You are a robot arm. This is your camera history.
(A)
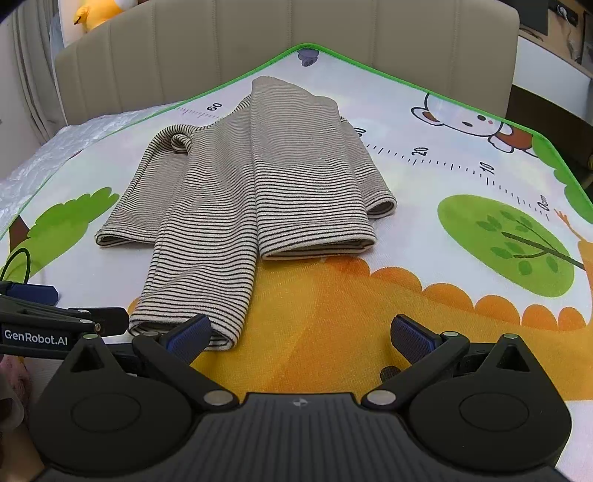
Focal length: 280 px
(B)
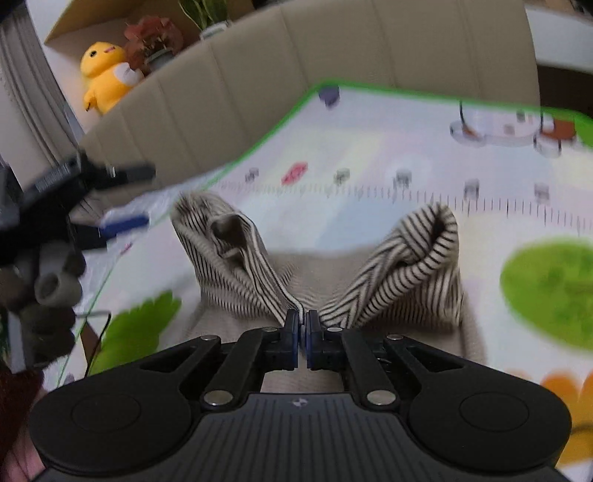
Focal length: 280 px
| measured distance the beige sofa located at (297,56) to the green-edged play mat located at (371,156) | 296 mm |
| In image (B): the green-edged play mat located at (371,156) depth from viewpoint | 428 mm |
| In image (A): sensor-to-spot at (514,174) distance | 307 mm |
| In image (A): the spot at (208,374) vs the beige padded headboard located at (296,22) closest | the spot at (208,374) |
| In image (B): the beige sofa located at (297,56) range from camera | 484 mm |
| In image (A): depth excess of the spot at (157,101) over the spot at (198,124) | 181 mm |
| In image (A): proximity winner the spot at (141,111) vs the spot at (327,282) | the spot at (327,282) |
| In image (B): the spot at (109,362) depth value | 293 mm |
